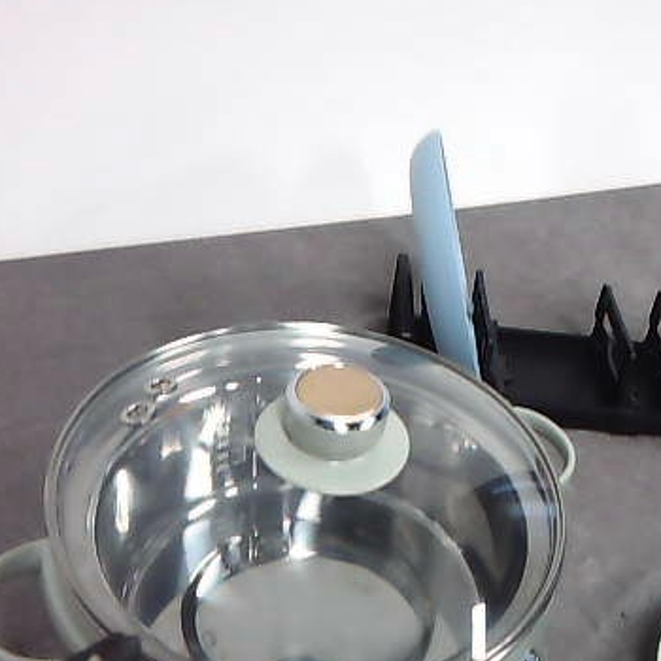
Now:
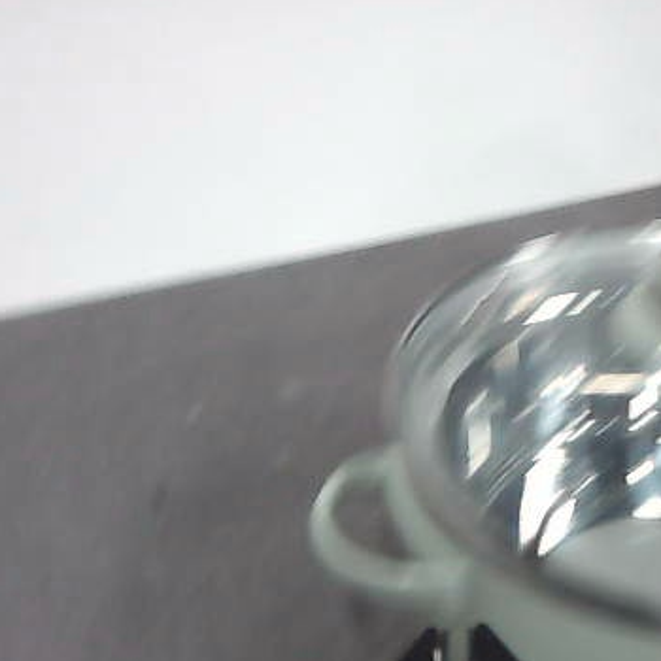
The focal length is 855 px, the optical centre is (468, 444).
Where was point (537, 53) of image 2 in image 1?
[234, 94]
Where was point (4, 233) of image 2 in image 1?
out of view
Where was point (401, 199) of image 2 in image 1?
[92, 213]
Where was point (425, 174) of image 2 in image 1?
[119, 192]
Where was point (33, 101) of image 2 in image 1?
out of view
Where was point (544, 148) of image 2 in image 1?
[242, 178]
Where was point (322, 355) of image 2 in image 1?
out of view
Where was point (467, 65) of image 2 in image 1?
[163, 96]
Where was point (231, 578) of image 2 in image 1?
out of view
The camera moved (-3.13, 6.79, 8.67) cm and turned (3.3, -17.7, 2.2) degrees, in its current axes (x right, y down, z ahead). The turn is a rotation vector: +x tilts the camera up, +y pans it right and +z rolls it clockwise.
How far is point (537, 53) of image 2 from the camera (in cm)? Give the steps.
Match in image 1: (234, 94)
Lens distortion: small
Corrected for the turn = (234, 94) rotated by (-3.3, 17.7, -2.2) degrees = (494, 166)
Disparity in y = 166 − 53 = 113 px
Pixels from centre = 166 − 444 = -278 px
Depth = (focal length × move down − pixels from centre × move ahead) ÷ disparity = (855 × 6.79 − (-278) × 8.67) ÷ 113 = (5805.45 − (-2410.26)) ÷ 113 = 8215.71 ÷ 113 = 72.7 cm
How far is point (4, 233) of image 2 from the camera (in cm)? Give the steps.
Match in image 1: out of view, so can't triangulate
Estimated depth ≈ 66.9 cm
